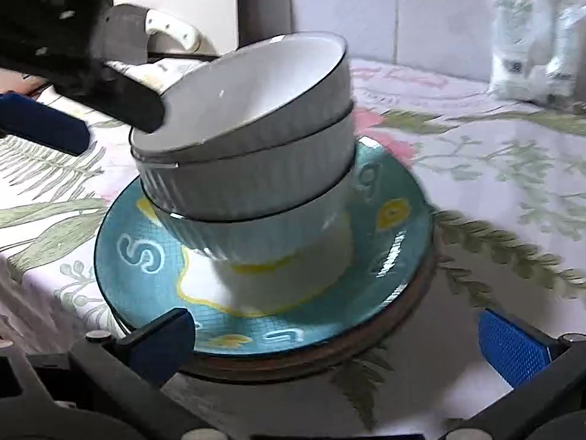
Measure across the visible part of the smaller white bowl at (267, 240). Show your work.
True size: about 8.6 cm
Edge pixels: (178, 239), (344, 207)
Size in pixels = sqrt((344 - 178)^2 + (239 - 207)^2) = 169 px
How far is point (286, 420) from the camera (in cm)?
20.9
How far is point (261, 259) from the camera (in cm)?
21.8
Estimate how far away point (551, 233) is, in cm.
30.4
